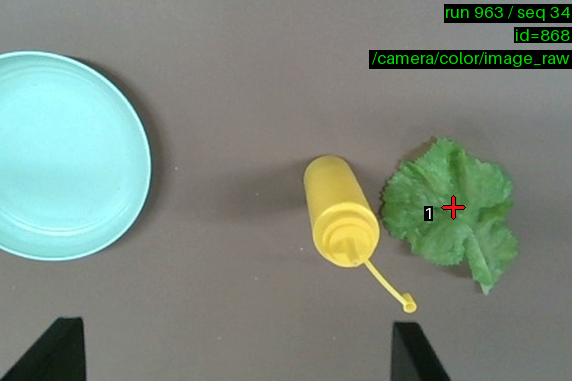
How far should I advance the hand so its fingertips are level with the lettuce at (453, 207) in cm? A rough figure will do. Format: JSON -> {"estimate_cm": 34}
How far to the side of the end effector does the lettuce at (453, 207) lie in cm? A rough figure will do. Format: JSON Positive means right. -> {"right_cm": 18}
